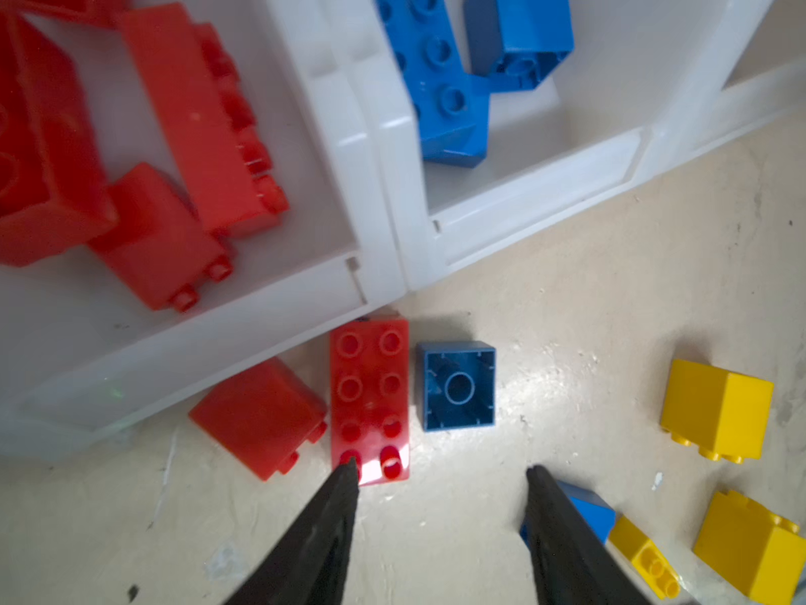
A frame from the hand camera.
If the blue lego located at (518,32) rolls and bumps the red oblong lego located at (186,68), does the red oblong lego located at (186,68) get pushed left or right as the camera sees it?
left

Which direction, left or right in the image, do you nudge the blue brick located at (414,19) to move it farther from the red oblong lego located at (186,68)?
right

